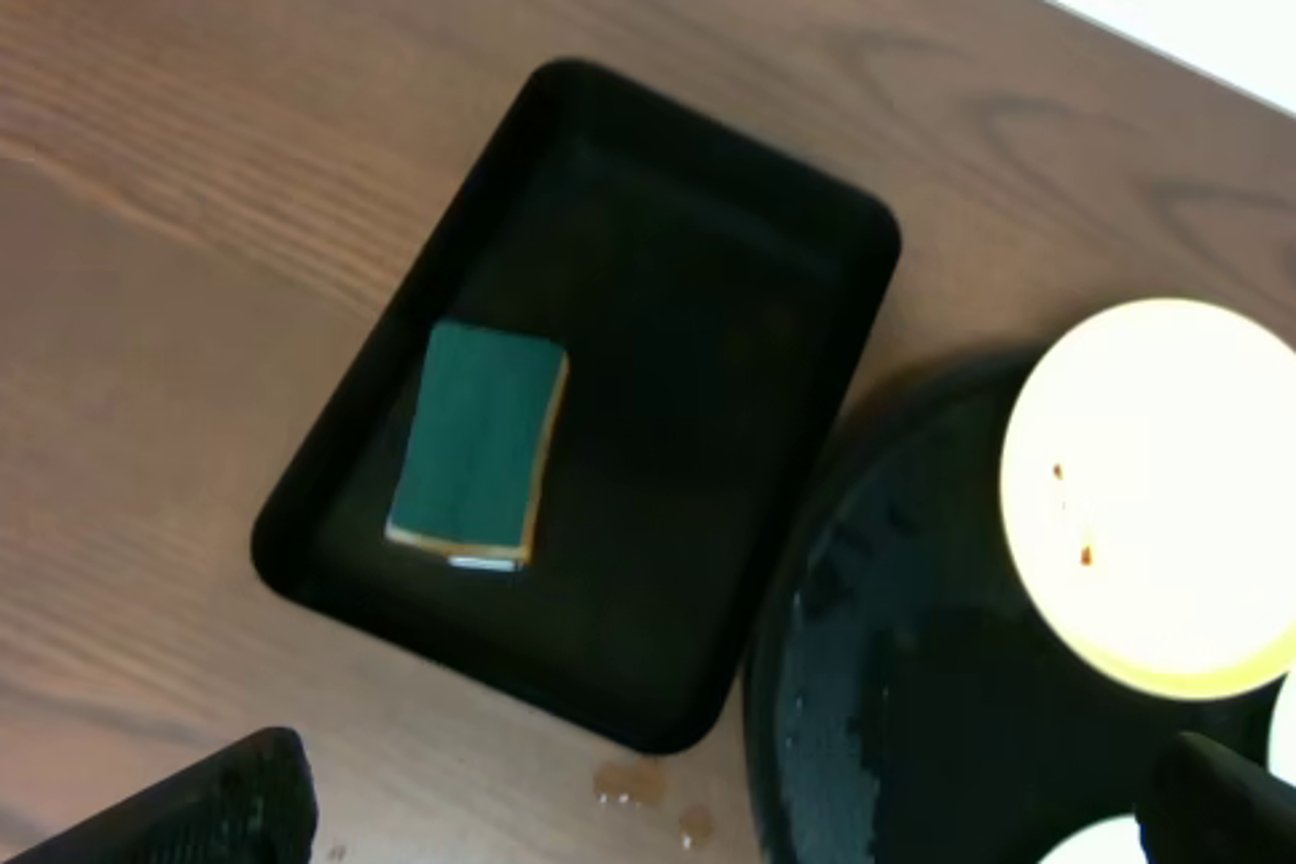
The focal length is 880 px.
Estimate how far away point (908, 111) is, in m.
0.477
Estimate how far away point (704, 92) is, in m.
0.455
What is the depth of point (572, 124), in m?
0.414
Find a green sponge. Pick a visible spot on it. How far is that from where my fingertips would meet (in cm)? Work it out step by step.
Where the fingertips would meet: at (721, 778), depth ≈ 9.5 cm
Green sponge: at (476, 444), depth ≈ 34.6 cm
Forward = object depth - fingertip depth = 34.6 - 9.5 = 25.1 cm
Right of the fingertips ≈ -10.0 cm
Down from the fingertips ≈ -4.4 cm
Total distance = sqrt(forward^2 + right^2 + down^2) = sqrt(25.1^2 + (-10.0)^2 + (-4.4)^2) = 27.4 cm
